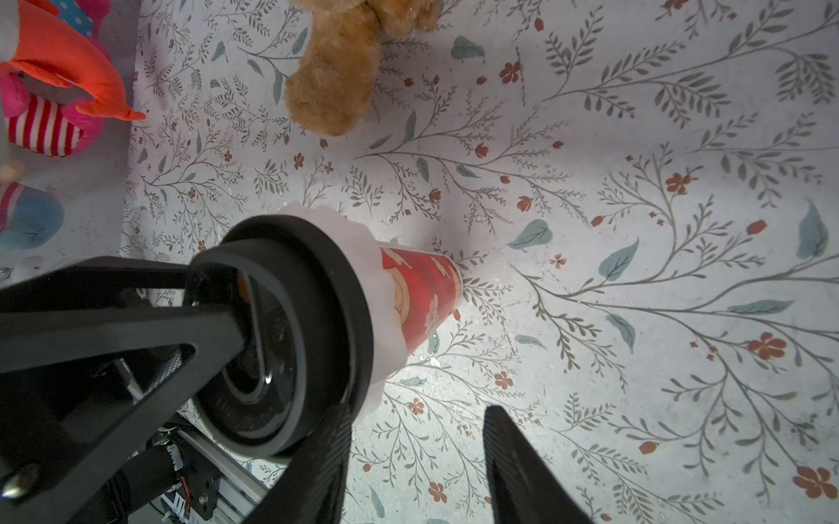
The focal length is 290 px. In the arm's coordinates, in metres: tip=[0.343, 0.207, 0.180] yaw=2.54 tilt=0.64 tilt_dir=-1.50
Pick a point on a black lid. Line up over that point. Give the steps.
Black lid: at (318, 295)
Spot straight below the gripper: (501, 325)
Offset right in the picture ≈ -0.032 m
Offset up in the picture ≈ 0.038 m
Picture right, in the arm's axes = (cos(yaw), sin(yaw)) = (cos(2.54), sin(2.54)) = (-0.824, 0.566)
Picture up, in the arm's axes = (-sin(yaw), cos(yaw)) = (-0.566, -0.824)
Move = offset right × picture right + offset up × picture up = -0.032 × (-0.824, 0.566) + 0.038 × (-0.566, -0.824) = (0.005, -0.049) m
New position = tip + move = (0.343, 0.207) + (0.005, -0.049) = (0.348, 0.158) m
Length of the move = √(0.005² + (-0.049)²) = 0.049 m
Already lined up (within 0.02 m)? 0.049 ≥ 0.02, so no
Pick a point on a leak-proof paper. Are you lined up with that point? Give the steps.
Leak-proof paper: at (384, 358)
Spot straight below the gripper: (501, 325)
Offset right in the picture ≈ -0.019 m
Offset up in the picture ≈ 0.015 m, after correcting for the viewing angle (in raw pixels, the point is below the landing spot)
Picture right, in the arm's axes = (cos(yaw), sin(yaw)) = (cos(2.54), sin(2.54)) = (-0.824, 0.566)
Picture up, in the arm's axes = (-sin(yaw), cos(yaw)) = (-0.566, -0.824)
Move = offset right × picture right + offset up × picture up = -0.019 × (-0.824, 0.566) + 0.015 × (-0.566, -0.824) = (0.007, -0.023) m
New position = tip + move = (0.343, 0.207) + (0.007, -0.023) = (0.350, 0.184) m
Length of the move = √(0.007² + (-0.023)²) = 0.024 m
Lined up (within 0.02 m)? 0.024 ≥ 0.02, so no
